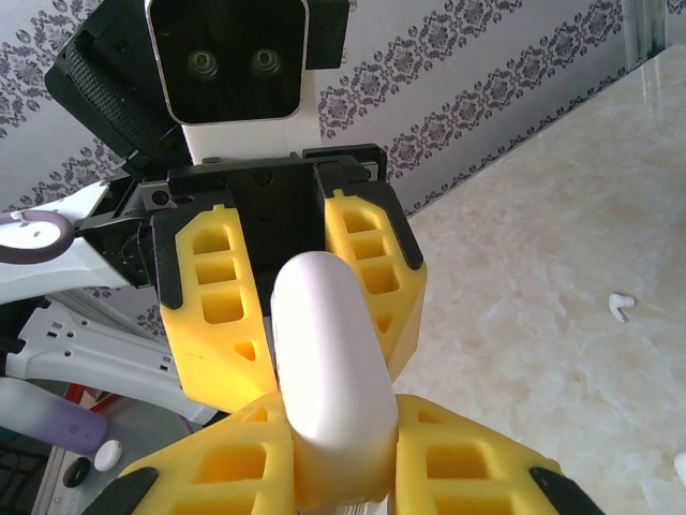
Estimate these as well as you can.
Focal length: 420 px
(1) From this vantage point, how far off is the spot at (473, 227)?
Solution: In this image, the depth of the spot at (473, 227) is roughly 625 mm.
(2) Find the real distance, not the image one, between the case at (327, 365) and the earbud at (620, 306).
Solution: The 3D distance between the case at (327, 365) and the earbud at (620, 306) comes to 467 mm.
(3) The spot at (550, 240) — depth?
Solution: Seen from the camera, the spot at (550, 240) lies at a depth of 541 mm.
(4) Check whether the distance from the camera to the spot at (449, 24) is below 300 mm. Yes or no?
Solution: No
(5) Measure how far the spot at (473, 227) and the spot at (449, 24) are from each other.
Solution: In the real scene, the spot at (473, 227) and the spot at (449, 24) are separated by 301 mm, point to point.
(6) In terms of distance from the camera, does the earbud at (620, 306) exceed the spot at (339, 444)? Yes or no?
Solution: Yes
